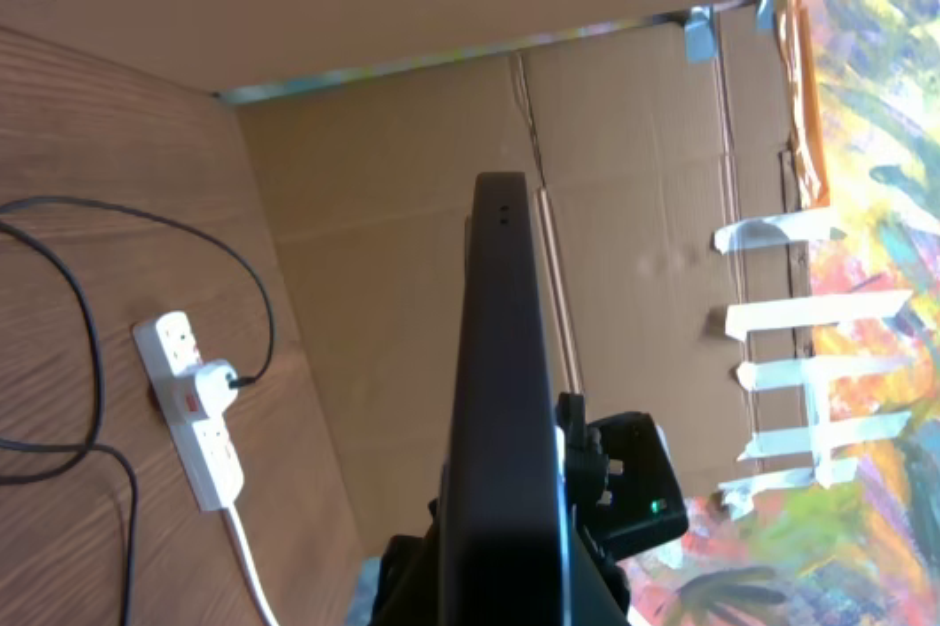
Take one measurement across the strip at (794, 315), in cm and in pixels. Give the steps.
True size ≈ 31.3 cm
Edges: (727, 323), (903, 304)
Size in pixels = √((903 - 727)² + (323 - 304)²) = 177 px
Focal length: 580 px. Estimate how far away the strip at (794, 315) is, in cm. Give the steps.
Depth = focal length × true size / size in pixels = 580 × 31.3 / 177 = 102.6 cm
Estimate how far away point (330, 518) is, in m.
0.920
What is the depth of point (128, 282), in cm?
54.0
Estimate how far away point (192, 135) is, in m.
0.722
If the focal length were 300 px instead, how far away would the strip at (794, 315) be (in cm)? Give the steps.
Depth = focal length × true size / size in pixels = 300 × 31.3 / 177 = 53.1 cm
